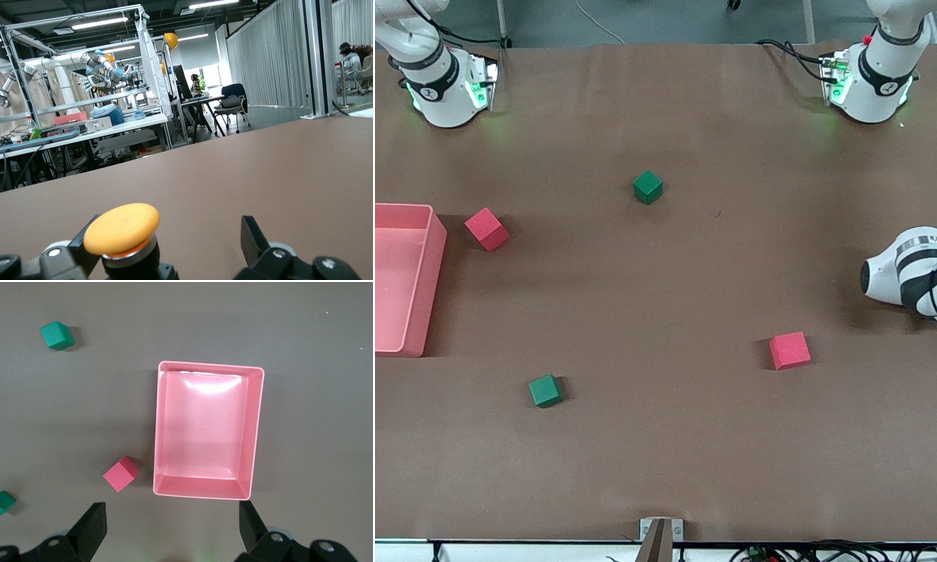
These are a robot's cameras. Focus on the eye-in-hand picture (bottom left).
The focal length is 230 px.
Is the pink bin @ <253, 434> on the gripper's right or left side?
To grasp the pink bin @ <253, 434>, the jaws have to slide right.
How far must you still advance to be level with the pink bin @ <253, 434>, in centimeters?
Along where the gripper points, the separation between its tips and the pink bin @ <253, 434> is 38.3 centimeters.
